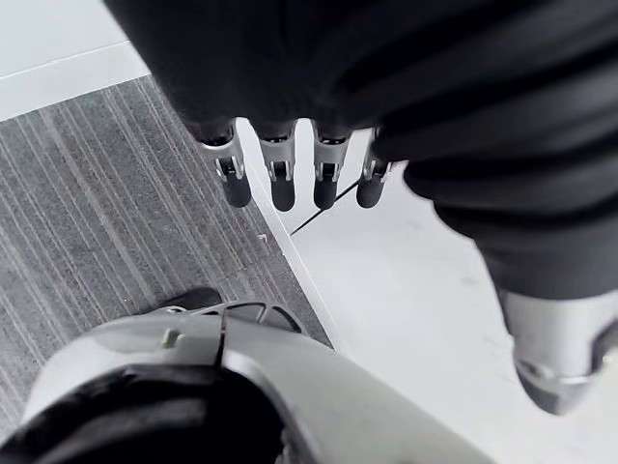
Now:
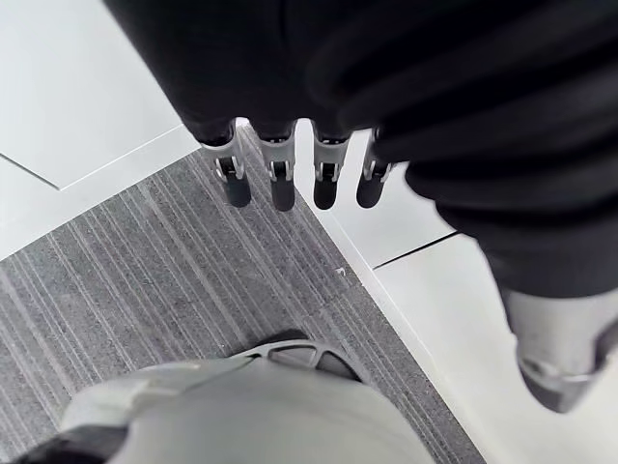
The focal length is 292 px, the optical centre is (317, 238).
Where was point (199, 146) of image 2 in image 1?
[120, 80]
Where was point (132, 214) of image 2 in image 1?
[29, 143]
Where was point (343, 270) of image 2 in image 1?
[265, 236]
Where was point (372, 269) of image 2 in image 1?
[289, 236]
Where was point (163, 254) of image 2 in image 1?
[62, 194]
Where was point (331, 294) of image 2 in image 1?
[251, 259]
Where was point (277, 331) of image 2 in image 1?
[189, 290]
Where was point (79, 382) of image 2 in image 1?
out of view
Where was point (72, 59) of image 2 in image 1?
out of view
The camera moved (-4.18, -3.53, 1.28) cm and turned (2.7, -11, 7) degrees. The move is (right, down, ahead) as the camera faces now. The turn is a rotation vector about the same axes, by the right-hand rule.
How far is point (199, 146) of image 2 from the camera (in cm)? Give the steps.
Match in image 1: (120, 80)
Lens distortion: small
Corrected for the turn = (120, 80) rotated by (-2.7, 11, -7) degrees = (182, 131)
Parallax in x = 182 - 199 = -17 px
Pixels from centre = 182 - 317 = -135 px
Depth = (focal length * move right - pixels from centre * move ahead) / parallax = (292 * (-4.18) - (-135) * 1.28) / (-17) = (-1220.56 - (-172.8)) / (-17) = -1047.76 / (-17) = 61.6 cm
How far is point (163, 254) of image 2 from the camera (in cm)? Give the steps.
Match in image 1: (62, 194)
Lens distortion: small
Corrected for the turn = (62, 194) rotated by (-2.7, 11, -7) degrees = (146, 237)
Parallax in x = 146 - 163 = -17 px
Pixels from centre = 146 - 317 = -171 px
Depth = (focal length * move right - pixels from centre * move ahead) / parallax = (292 * (-4.18) - (-171) * 1.28) / (-17) = (-1220.56 - (-218.88)) / (-17) = -1001.68 / (-17) = 58.9 cm
